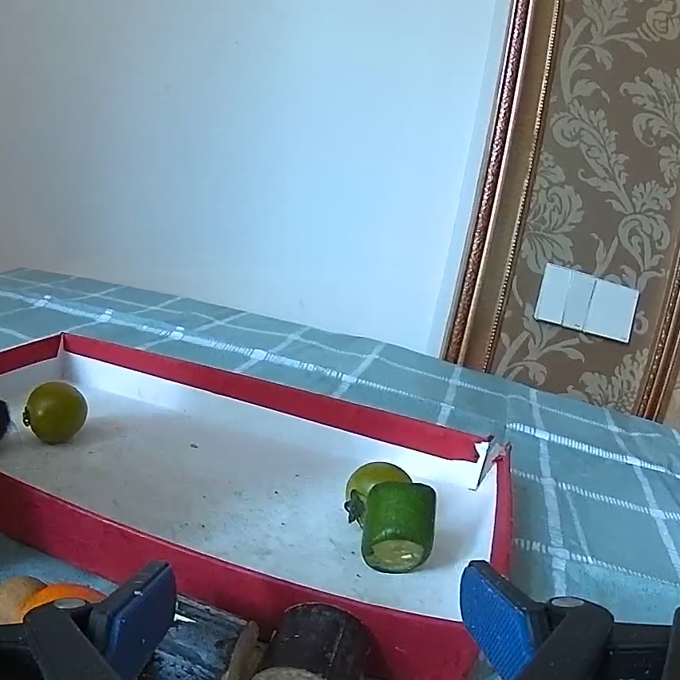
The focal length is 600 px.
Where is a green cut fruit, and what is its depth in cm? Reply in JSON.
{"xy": [397, 536], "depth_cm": 24.8}
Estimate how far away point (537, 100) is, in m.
0.736
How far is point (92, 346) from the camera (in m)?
0.402
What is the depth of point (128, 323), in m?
0.581
